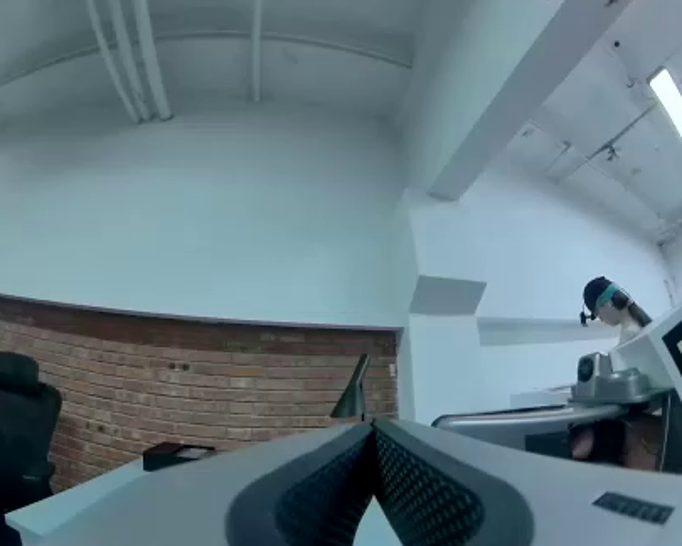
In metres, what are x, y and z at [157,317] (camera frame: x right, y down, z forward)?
(-0.918, 0.204, 1.126)

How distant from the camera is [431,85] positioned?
1303 mm

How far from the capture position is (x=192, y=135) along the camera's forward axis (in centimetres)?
146.2

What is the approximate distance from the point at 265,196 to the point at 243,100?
989mm

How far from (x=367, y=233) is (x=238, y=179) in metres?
0.796

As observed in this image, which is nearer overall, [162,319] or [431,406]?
[431,406]

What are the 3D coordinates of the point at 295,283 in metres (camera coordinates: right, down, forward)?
(-0.216, 0.050, 1.198)

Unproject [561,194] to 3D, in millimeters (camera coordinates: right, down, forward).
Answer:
(2433, -945, 2185)

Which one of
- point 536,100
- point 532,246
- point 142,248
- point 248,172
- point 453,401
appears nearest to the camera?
point 536,100

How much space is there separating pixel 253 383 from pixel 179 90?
2.198 m

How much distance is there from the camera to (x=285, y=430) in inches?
40.52

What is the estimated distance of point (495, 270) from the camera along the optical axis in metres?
1.497

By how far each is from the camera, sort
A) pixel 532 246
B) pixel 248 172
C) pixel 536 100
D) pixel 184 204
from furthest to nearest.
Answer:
pixel 532 246 → pixel 248 172 → pixel 184 204 → pixel 536 100

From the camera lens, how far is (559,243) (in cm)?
181.3

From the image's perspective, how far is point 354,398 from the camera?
2.892 ft

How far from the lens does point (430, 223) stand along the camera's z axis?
4.050 ft

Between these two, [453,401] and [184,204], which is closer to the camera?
[453,401]

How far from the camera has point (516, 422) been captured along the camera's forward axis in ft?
0.317

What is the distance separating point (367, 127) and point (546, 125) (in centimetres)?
158.4

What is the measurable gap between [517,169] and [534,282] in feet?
4.301

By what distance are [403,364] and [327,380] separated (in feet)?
1.254

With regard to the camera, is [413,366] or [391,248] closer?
[413,366]

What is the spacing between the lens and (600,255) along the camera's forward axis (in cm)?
195.7
